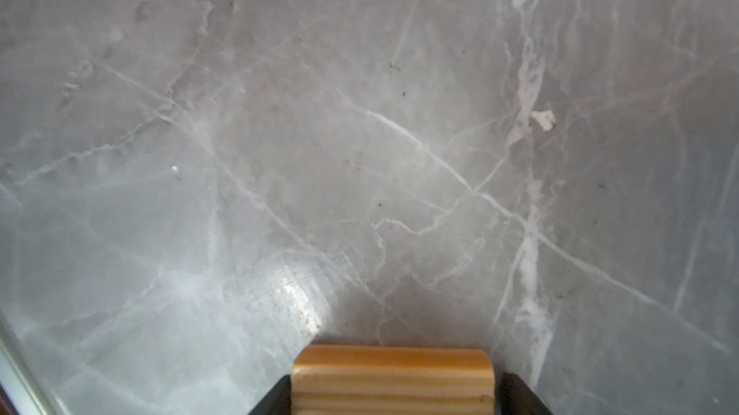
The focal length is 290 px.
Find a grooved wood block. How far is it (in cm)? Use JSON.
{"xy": [390, 407], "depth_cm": 8.4}
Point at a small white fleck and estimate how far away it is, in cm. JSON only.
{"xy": [546, 119], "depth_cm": 9.5}
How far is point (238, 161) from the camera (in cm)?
10.2
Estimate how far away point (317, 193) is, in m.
0.100
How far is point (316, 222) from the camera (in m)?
0.100
